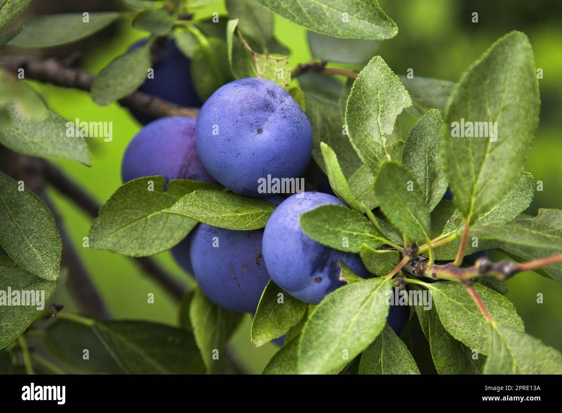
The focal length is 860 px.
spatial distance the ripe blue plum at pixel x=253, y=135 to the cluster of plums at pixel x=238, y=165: 1.0 centimetres
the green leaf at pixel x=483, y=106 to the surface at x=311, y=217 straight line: 5.6 centimetres
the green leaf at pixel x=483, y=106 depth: 23.3 centimetres
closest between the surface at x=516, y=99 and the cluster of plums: The surface at x=516, y=99
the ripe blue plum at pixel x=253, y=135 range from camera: 26.9 centimetres
